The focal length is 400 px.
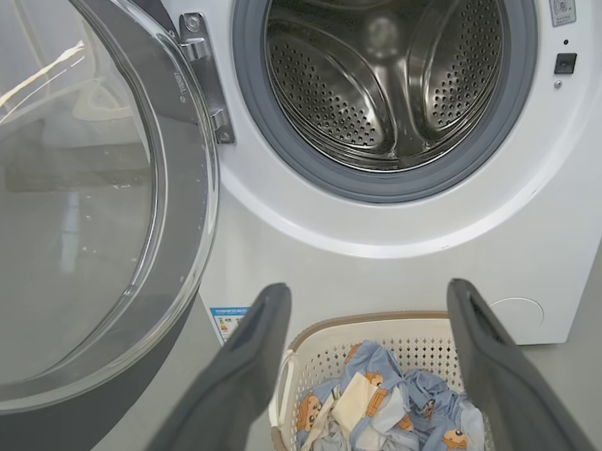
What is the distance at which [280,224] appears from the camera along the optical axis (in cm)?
54.0

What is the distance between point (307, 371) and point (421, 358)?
17.1 cm

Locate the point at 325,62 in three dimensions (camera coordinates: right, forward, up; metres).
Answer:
(0.044, 0.725, 0.295)

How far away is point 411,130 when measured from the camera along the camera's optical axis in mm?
745

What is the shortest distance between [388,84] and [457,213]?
1.085 ft

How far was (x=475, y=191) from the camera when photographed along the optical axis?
19.11 inches

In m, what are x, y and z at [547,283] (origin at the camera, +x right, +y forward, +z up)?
(0.354, 0.521, -0.085)

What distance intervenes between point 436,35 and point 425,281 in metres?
0.427

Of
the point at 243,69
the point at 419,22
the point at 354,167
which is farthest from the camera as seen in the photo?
the point at 419,22

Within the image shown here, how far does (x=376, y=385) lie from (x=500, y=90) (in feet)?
1.272

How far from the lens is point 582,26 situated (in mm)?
360

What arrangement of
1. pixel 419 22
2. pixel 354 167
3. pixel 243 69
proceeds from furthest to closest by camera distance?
pixel 419 22 → pixel 354 167 → pixel 243 69

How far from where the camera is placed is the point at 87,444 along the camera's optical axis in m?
0.334

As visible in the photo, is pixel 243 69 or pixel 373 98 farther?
pixel 373 98

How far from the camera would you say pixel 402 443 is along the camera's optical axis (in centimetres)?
47.5

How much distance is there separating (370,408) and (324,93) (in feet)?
1.765

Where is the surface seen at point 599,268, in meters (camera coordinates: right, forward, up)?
(0.613, 0.721, -0.091)

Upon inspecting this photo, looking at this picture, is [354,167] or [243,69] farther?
[354,167]

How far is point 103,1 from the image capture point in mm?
289

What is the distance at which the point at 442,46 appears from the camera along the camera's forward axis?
26.14 inches

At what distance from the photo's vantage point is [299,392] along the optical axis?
0.537 m
